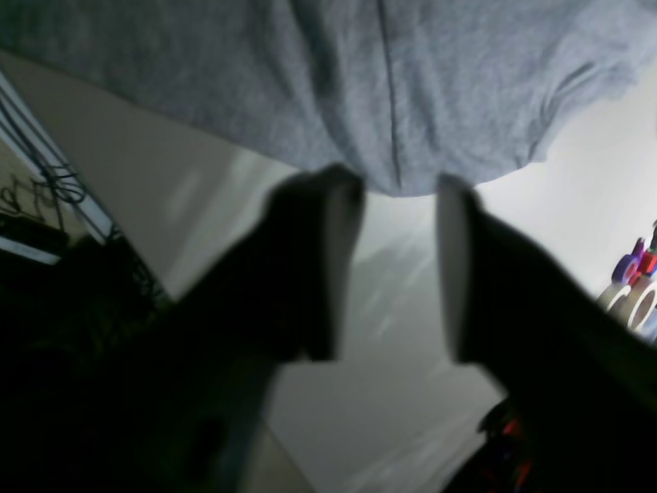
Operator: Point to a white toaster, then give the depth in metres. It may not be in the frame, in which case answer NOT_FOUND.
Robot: NOT_FOUND
Operator: Find the T-shirt. Give the pixel, then the depth in metres. It may not be in the frame, in which case answer NOT_FOUND.
Robot: column 326, row 70, 0.217 m
Operator: Estimate the true distance between the spot at column 489, row 402 and the spot at column 366, row 172. Reply in plain English.
Robot: The Euclidean distance from the spot at column 489, row 402 to the spot at column 366, row 172 measures 0.474 m.
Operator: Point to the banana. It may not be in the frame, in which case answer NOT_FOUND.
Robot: NOT_FOUND
